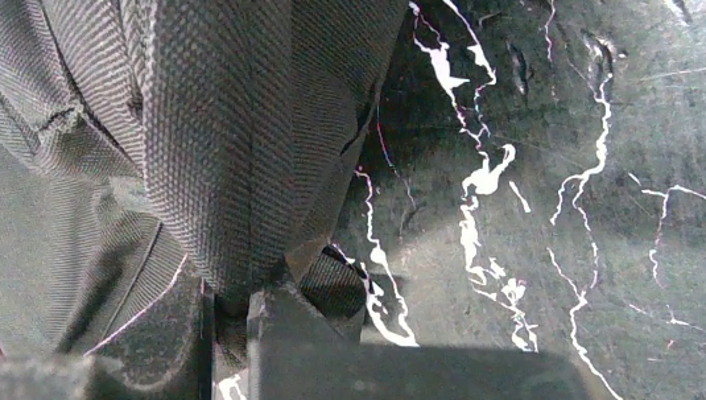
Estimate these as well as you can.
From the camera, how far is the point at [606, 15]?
The camera is 16.4 centimetres from the point at [606, 15].
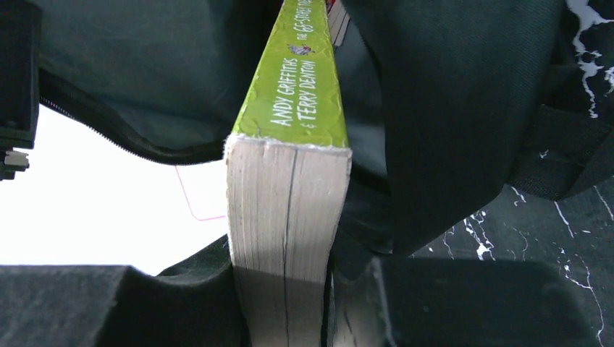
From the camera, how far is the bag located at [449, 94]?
The camera is 20.9 centimetres from the bag located at [449, 94].
